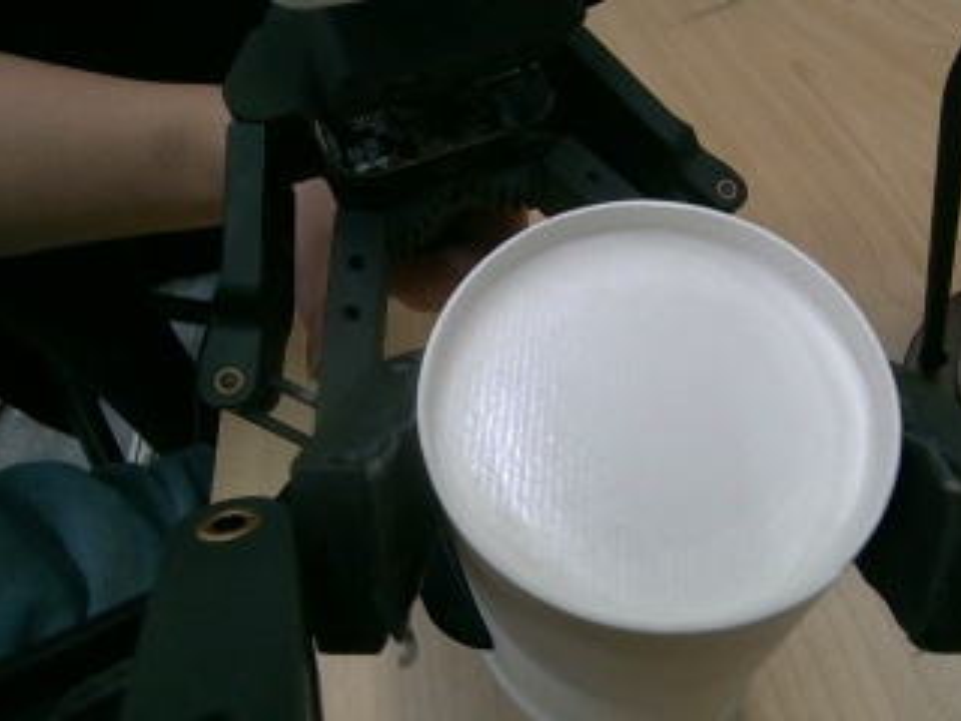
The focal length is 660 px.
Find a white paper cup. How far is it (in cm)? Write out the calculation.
Position in the image: (662, 428)
Endpoints: (451, 527), (894, 385)
Size in the image = √((894 − 451)² + (527 − 385)²) = 465 px
Real size ≈ 5.2 cm
Depth = focal length × real size ÷ size in the image = 660 × 5.2 ÷ 465 = 7.4 cm
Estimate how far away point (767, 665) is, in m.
0.192
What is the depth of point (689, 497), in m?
0.072
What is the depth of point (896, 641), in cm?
18.6
